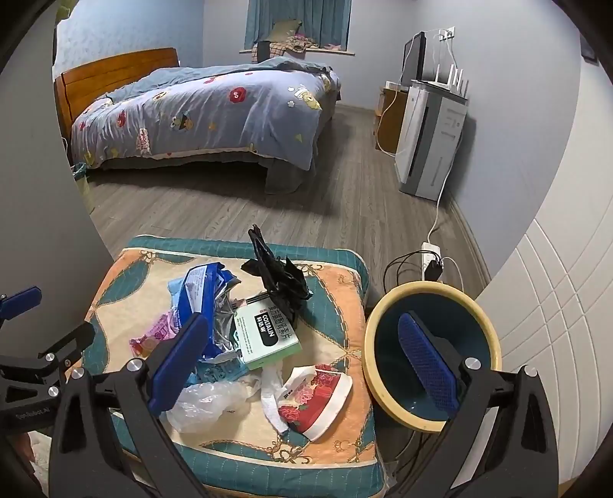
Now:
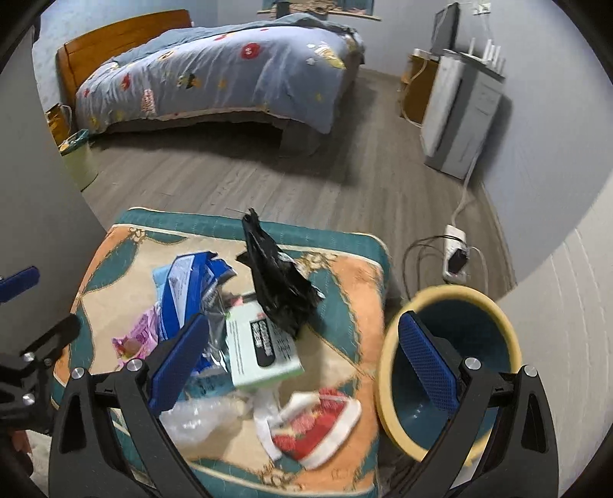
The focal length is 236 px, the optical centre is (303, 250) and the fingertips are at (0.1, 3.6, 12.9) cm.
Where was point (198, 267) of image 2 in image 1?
[211, 274]
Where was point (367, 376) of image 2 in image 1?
[355, 357]
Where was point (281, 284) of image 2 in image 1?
[280, 273]
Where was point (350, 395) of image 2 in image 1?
[342, 371]
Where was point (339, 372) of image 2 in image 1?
[331, 355]
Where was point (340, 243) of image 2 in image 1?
[324, 256]
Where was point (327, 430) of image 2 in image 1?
[325, 400]
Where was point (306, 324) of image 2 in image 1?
[299, 318]
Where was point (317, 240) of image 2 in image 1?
[305, 255]
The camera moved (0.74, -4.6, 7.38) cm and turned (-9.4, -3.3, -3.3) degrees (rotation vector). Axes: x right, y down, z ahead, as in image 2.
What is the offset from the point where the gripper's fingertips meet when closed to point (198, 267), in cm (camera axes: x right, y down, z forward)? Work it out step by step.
In image 1: (211, 274)
Lens distortion: small
Corrected for the turn = (211, 274) rotated by (9.4, 3.3, 3.3) degrees = (226, 230)
Parallax in y = 230 - 267 = -37 px
Pixels from centre = 230 - 250 = -20 px
Depth = (focal length * move down - pixels from centre * move ahead) / parallax = (236 * (-4.6) - (-20) * 7.38) / (-37) = (-1085.6 - (-147.6)) / (-37) = -938 / (-37) = 25.4 cm
Right of the camera ≈ -12.3 cm
Down from the camera ≈ 2.0 cm
Offset = (right, down, depth) - fingertips = (-12.3, 2.0, 25.4) - (0.1, 3.6, 12.9) = (-12.4, -1.6, 12.5) cm
Between the fingers? no
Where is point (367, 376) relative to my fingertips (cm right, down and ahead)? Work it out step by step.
In image 1: (355, 357)
Lens distortion: too large to triangulate
Depth by eye ≈ 24.5 cm
Right of the camera ≈ 7.6 cm
Down from the camera ≈ 15.0 cm
Offset = (right, down, depth) - fingertips = (7.6, 15.0, 24.5) - (0.1, 3.6, 12.9) = (7.5, 11.4, 11.6) cm
Between the fingers? no
